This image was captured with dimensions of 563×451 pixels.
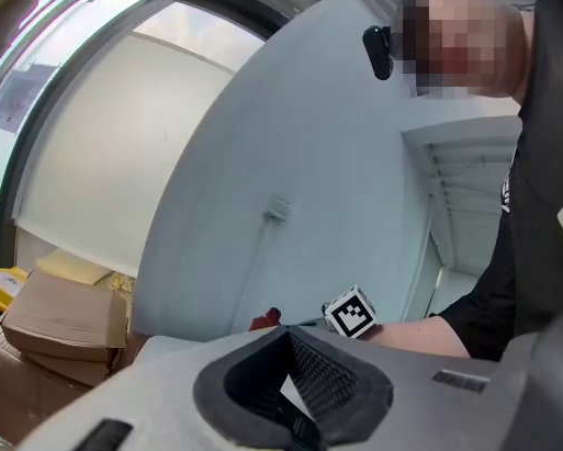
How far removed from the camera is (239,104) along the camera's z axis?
53.3 cm

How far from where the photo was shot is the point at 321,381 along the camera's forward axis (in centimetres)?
6.3

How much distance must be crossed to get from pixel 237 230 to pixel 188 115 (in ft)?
2.256

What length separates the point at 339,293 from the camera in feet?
2.694

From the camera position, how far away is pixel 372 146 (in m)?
0.945

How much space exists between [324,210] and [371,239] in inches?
17.75

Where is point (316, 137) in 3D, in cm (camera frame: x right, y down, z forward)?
(15.6, -40.3, 71.2)

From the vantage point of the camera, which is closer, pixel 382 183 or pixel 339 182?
pixel 339 182

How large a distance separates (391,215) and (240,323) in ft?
3.896

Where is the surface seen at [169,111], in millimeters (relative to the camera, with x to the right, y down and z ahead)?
(-556, -588, 671)

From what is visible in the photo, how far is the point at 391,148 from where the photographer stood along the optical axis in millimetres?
1080

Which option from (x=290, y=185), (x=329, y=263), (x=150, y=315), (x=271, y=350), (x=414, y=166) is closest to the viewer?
(x=271, y=350)

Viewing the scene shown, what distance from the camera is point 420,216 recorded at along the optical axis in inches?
58.77

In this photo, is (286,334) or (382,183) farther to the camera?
(382,183)

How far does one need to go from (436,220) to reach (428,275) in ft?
4.383

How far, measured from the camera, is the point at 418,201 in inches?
56.41

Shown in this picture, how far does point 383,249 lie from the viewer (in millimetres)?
1044

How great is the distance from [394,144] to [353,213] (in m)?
0.818

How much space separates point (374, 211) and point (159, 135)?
1.252 meters

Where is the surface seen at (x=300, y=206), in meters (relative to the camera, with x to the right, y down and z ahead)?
(0.076, -0.077, 0.677)

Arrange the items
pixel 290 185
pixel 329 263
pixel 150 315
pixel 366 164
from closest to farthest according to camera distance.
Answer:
1. pixel 150 315
2. pixel 290 185
3. pixel 329 263
4. pixel 366 164

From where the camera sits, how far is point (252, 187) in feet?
1.886

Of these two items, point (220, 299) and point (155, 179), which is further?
point (155, 179)
